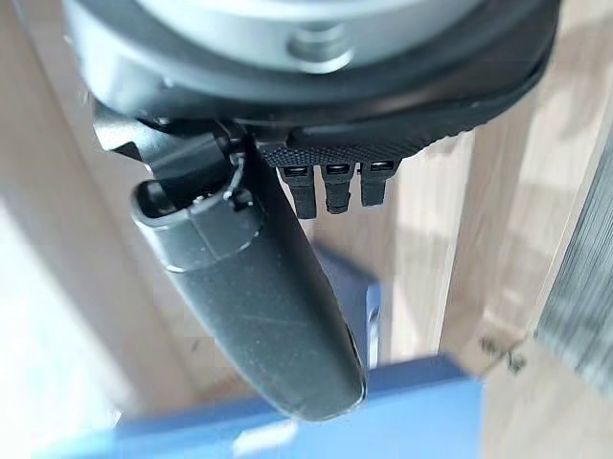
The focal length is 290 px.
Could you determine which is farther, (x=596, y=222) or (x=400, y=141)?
(x=596, y=222)

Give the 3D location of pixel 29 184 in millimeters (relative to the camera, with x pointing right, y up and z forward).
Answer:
(-148, 29, 159)

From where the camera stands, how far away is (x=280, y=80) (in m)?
0.046

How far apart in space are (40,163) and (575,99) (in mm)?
711

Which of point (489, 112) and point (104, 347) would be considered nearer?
point (489, 112)

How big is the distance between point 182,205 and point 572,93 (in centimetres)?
68.3

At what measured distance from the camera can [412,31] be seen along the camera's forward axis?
0.041 m

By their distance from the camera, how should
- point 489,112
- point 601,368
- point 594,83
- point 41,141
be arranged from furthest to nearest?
point 601,368, point 594,83, point 41,141, point 489,112

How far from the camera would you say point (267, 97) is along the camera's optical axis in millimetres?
48

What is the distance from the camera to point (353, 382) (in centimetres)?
8.4

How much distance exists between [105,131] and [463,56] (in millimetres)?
62

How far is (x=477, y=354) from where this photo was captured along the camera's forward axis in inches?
26.25

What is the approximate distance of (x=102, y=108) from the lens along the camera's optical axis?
5.3cm

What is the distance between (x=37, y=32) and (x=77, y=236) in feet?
0.383

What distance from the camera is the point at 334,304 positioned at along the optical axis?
7.7 cm

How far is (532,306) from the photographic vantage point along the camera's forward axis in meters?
0.686

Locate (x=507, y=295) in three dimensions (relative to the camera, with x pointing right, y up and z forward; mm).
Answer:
(494, -141, 710)

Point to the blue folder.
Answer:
(422, 411)
